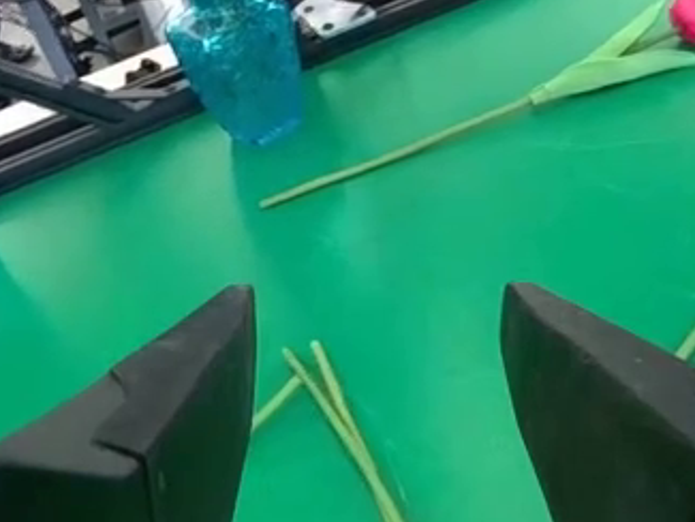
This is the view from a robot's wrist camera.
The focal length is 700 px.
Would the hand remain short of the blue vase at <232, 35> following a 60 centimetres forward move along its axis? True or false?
False
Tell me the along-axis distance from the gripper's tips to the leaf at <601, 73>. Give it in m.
0.326 metres
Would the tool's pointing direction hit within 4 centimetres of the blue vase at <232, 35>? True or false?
False
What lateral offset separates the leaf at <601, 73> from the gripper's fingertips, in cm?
Right 16.8 centimetres
